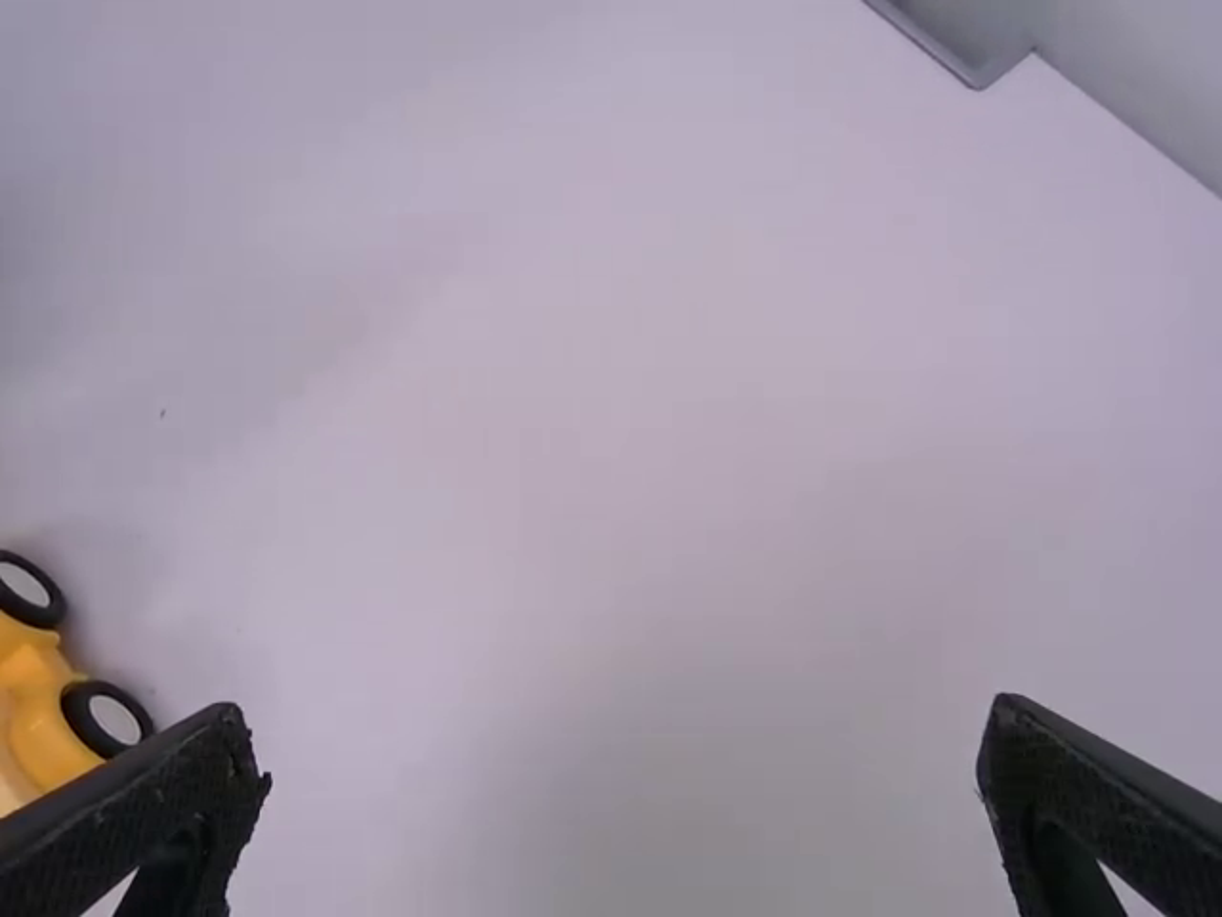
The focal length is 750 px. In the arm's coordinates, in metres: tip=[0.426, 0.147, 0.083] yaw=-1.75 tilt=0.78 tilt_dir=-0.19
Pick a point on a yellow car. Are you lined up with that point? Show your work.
Yellow car: pixel (65, 721)
Where the gripper would land if it went straight down: (614, 732)
Offset right in the image ≈ -0.135 m
Offset up in the image ≈ 0.002 m
Image right, in the arm's axes = (cos(yaw), sin(yaw)) = (cos(-1.75), sin(-1.75)) = (-0.178, -0.984)
Image up, in the arm's axes = (-sin(yaw), cos(yaw)) = (0.984, -0.178)
Move = offset right × image right + offset up × image up = -0.135 × (-0.178, -0.984) + 0.002 × (0.984, -0.178) = (0.026, 0.132) m
Target = tip + move = (0.426, 0.147) + (0.026, 0.132) = (0.452, 0.279) m
Length of the move = √(0.026² + 0.132²) = 0.135 m
Lined up (within 0.02 m)? 0.135 ≥ 0.02, so no
